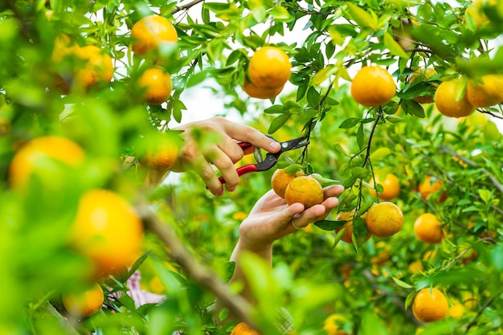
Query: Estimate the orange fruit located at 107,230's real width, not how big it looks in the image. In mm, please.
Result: 67
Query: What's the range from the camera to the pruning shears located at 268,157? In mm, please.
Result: 1560
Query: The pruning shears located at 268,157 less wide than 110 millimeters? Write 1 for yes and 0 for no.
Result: 1
